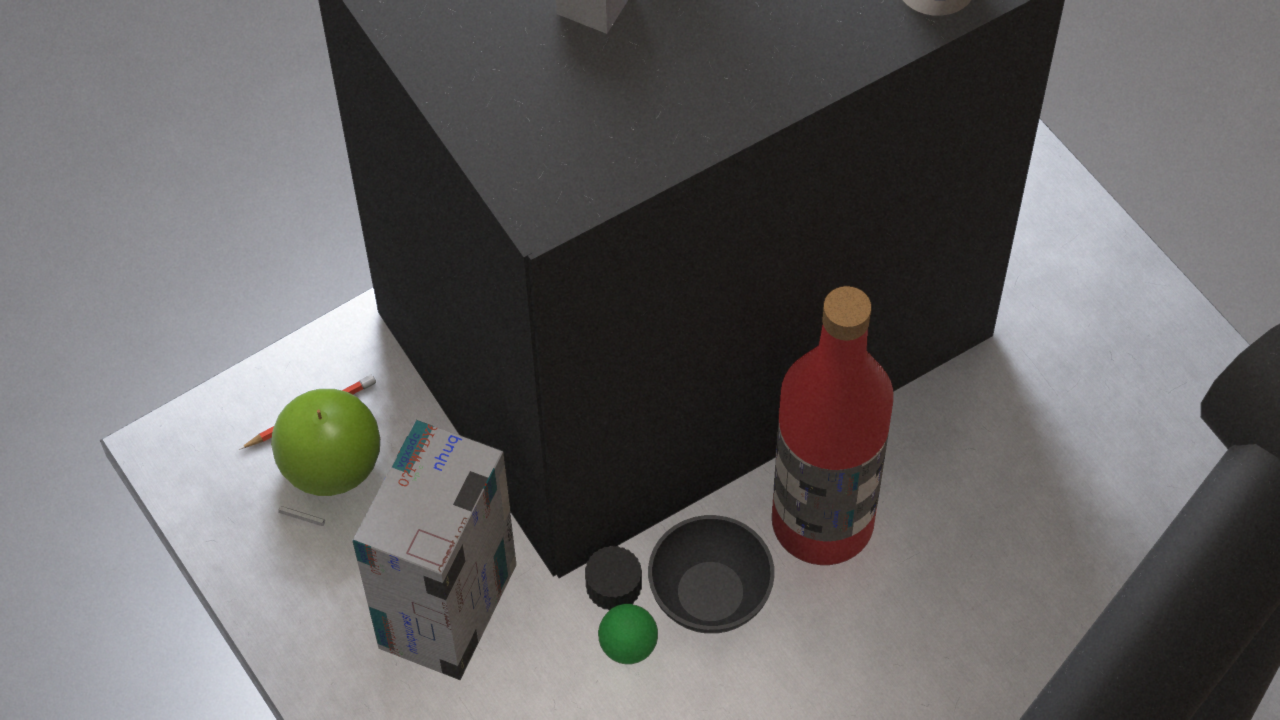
What depth does the camera see the ball located at column 628, row 634 at? 1.80 metres.
I'd like the distance from the camera to the point at column 862, row 122. 1.58 metres.
Give the 3D distance separating the ball located at column 628, row 634 and the cap located at column 613, row 577. 0.06 metres.
Work out how far the point at column 391, row 53 is from the camera's viewpoint. 1.57 metres.
In the actual world, the point at column 862, row 122 is how far from the bottle located at column 832, row 439? 0.23 metres.
What's the range from the camera to the bottle located at column 832, row 439? 1.71 metres.
Estimate depth: the cap located at column 613, row 577. 1.84 metres.
